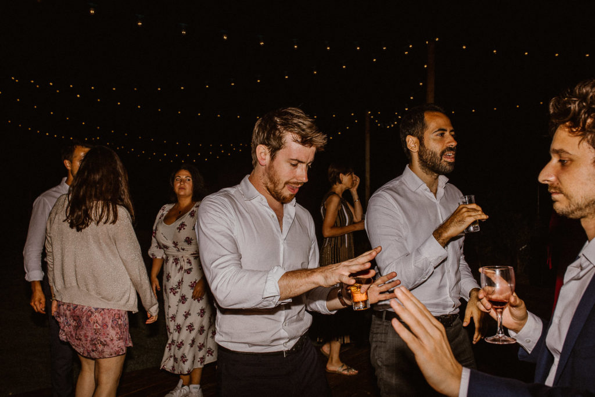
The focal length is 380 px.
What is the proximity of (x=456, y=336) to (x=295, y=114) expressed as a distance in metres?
1.54

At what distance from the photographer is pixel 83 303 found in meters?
2.42

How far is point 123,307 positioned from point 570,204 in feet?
8.26

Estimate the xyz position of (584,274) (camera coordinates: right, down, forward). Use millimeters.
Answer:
(943, 250, 1240)

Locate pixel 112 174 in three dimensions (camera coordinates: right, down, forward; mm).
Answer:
(-1240, -160, 2527)

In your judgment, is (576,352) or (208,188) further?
(208,188)

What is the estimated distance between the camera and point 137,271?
8.29 feet

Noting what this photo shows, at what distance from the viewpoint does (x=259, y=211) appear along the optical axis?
1.89 m

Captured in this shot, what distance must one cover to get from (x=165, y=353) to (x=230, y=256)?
2420 mm

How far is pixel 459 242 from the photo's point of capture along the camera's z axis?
231 cm

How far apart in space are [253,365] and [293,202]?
84 centimetres

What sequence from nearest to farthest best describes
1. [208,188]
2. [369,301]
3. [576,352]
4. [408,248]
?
[576,352]
[369,301]
[408,248]
[208,188]

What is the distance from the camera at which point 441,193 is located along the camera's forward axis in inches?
95.9

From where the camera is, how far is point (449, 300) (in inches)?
84.7

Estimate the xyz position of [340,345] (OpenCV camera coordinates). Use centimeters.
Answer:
(46, 158, 405)

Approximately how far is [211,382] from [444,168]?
299 cm

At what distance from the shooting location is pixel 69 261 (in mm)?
2439

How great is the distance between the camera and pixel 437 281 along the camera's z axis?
7.09 ft

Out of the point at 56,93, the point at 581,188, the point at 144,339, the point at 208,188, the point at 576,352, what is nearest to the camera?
the point at 576,352

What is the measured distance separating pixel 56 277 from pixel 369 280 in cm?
208

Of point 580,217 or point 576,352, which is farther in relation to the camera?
point 580,217

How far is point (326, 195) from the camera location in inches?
171

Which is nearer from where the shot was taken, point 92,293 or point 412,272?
point 412,272
